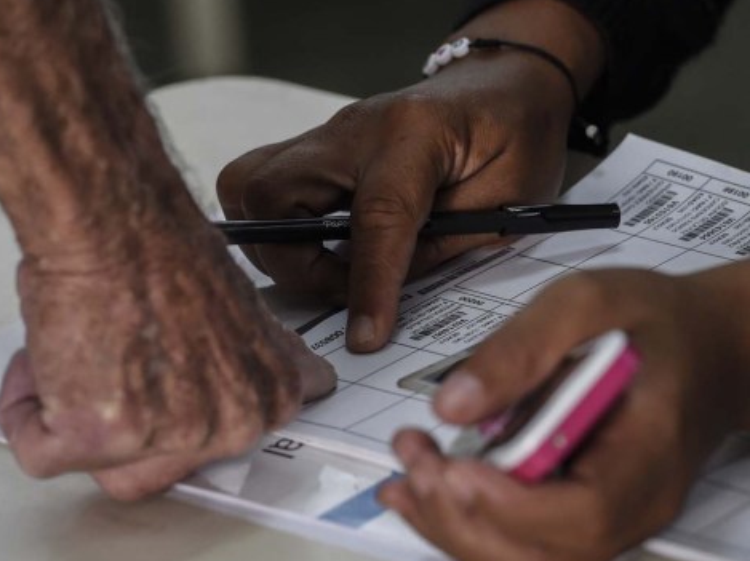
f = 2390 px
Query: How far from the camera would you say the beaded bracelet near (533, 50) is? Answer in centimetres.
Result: 85.8
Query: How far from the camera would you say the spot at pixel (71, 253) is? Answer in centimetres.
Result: 62.8
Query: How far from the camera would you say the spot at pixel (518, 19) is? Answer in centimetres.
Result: 88.6
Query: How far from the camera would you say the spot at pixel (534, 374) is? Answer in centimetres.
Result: 59.4
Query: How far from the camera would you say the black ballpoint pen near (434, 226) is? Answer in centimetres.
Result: 77.5
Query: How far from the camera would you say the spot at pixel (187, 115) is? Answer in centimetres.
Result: 94.7
